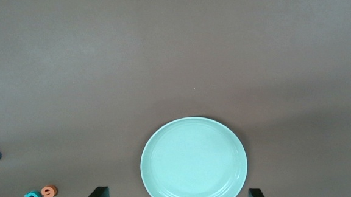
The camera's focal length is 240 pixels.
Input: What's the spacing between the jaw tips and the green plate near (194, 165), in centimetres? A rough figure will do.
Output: That's about 30 cm.
